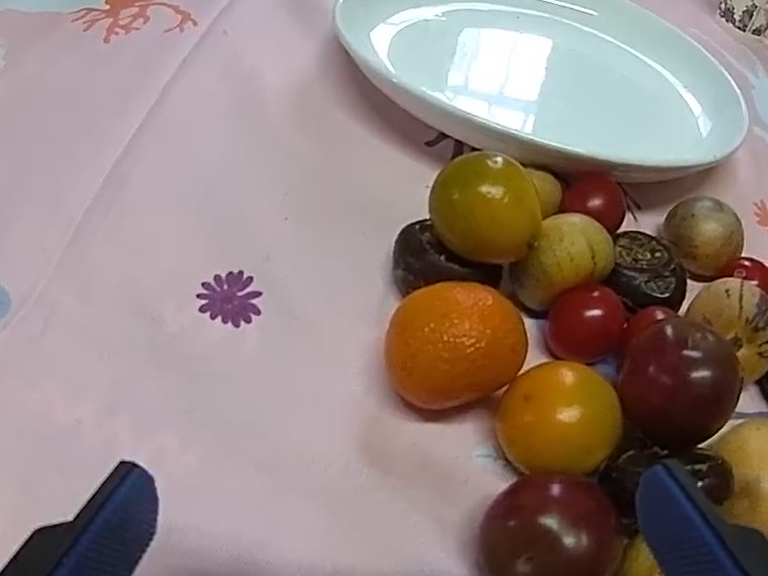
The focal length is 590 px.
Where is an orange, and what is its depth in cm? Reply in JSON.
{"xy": [455, 342], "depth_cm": 17.1}
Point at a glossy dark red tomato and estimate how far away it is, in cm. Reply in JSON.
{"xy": [584, 330], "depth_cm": 20.1}
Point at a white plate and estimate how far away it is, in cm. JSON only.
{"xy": [536, 65], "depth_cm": 34.4}
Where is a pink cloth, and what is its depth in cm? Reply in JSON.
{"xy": [115, 217], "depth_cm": 23.2}
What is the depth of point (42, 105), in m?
0.273
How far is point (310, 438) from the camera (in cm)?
18.3
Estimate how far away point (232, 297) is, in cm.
21.5
